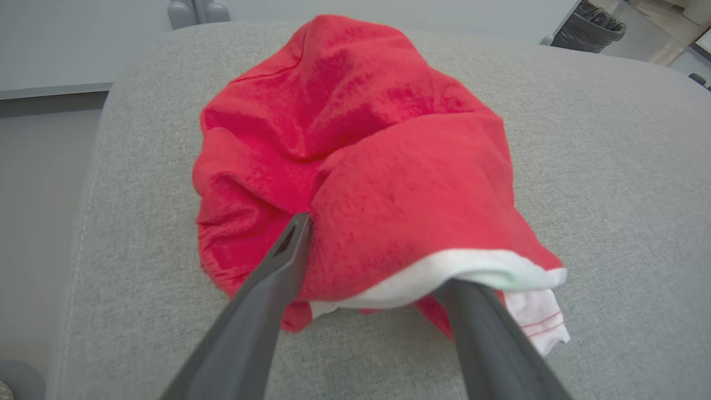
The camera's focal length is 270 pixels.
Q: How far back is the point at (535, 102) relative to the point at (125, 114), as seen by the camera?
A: 7.3 cm
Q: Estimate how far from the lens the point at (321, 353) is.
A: 13.1 cm
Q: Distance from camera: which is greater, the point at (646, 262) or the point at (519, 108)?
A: The point at (519, 108)
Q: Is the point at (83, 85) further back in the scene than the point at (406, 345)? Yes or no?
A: Yes
